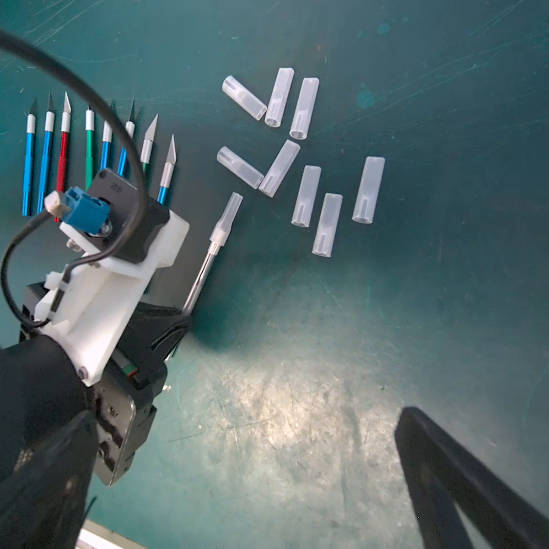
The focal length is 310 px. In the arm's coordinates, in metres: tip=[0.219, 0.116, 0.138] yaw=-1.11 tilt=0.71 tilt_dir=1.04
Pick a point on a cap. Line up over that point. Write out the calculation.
Cap: at (227, 213)
Going straight down, the gripper lands at: (322, 359)
Gap right in the image ≈ -0.072 m
Gap up in the image ≈ 0.102 m
Image right, in the arm's axes = (cos(yaw), sin(yaw)) = (cos(-1.11), sin(-1.11)) = (0.445, -0.896)
Image up, in the arm's axes = (-sin(yaw), cos(yaw)) = (0.896, 0.445)
Move = gap right × image right + gap up × image up = -0.072 × (0.445, -0.896) + 0.102 × (0.896, 0.445) = (0.059, 0.110) m
Target = tip + move = (0.219, 0.116) + (0.059, 0.110) = (0.278, 0.226) m
Distance to move = √(0.059² + 0.110²) = 0.125 m
Already lined up (within 0.02 m)? 0.125 ≥ 0.02, so no
